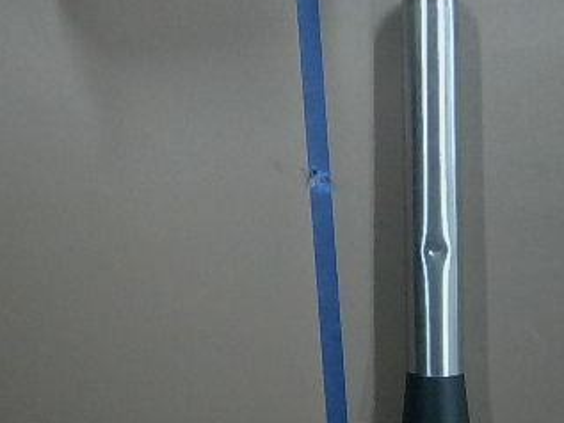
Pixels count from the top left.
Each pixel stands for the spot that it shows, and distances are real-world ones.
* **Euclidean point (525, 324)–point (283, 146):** 13.7 centimeters.
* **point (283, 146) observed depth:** 37.9 centimeters.
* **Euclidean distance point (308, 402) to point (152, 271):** 9.5 centimeters.
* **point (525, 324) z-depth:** 38.3 centimeters.
